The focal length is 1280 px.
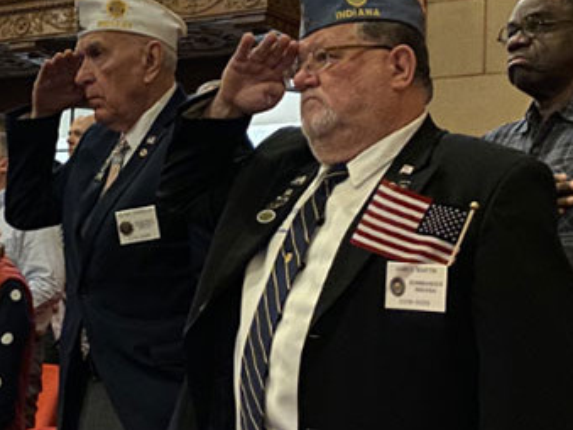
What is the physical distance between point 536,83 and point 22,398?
141cm

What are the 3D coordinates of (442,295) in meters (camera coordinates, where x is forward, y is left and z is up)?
(1.74, -0.21, -0.11)

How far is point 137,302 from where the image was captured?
252cm

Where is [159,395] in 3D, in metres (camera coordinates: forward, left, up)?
(2.46, 0.24, -0.35)

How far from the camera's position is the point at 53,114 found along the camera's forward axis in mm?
2806

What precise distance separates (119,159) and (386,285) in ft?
3.45

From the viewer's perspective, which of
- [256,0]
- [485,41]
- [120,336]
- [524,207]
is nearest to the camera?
[524,207]

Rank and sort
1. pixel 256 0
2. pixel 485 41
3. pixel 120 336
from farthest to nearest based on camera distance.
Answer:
pixel 256 0
pixel 485 41
pixel 120 336

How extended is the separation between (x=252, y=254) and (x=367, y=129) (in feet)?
0.85

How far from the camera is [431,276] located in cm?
175

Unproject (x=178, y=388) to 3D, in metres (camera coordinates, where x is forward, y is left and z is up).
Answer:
(2.45, 0.21, -0.33)

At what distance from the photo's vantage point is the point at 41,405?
15.3 feet

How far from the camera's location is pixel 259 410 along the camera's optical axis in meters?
1.85

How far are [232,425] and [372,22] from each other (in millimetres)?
649

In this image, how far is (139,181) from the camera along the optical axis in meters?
2.55

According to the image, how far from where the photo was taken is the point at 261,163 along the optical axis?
212cm

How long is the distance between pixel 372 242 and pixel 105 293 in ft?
2.94

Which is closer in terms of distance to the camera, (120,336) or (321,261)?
(321,261)

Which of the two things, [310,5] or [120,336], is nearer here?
[310,5]

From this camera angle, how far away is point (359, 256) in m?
1.81

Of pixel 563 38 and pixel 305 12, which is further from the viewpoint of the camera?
pixel 563 38

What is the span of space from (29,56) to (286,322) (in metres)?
9.64

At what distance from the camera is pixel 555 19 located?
2.65m
